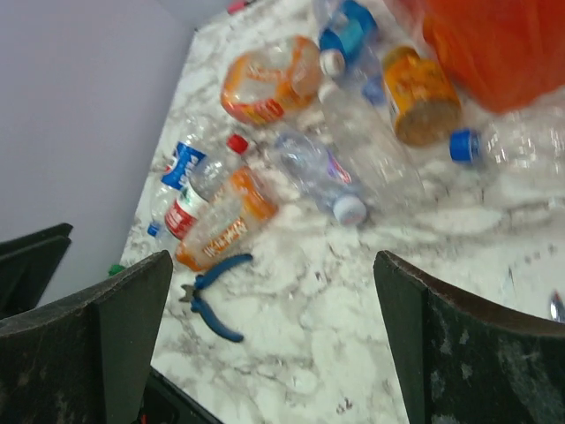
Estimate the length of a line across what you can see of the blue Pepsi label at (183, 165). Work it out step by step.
True span ≈ 7.5 cm
Edges: (172, 187), (192, 148)
Span in the image = √((192 - 172)² + (187 - 148)²) = 44 px
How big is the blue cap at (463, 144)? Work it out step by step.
True span ≈ 3.0 cm
Edges: (463, 129), (465, 163)
Span in the image = √((465 - 463)² + (163 - 129)²) = 34 px
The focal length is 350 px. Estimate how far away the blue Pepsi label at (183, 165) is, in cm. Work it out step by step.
Distance from the camera = focal length · true span / span in the image = 350 · 7.5 / 44 = 59.7 cm
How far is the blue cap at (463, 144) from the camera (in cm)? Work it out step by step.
Distance from the camera = focal length · true span / span in the image = 350 · 3.0 / 34 = 30.9 cm
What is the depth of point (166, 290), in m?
0.14
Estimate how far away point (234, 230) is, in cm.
48.4
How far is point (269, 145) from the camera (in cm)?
53.4
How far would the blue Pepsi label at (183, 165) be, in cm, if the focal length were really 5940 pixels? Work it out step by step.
Distance from the camera = focal length · true span / span in the image = 5940 · 7.5 / 44 = 1012.5 cm
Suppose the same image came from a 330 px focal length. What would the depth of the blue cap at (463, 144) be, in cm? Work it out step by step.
Distance from the camera = focal length · true span / span in the image = 330 · 3.0 / 34 = 29.1 cm
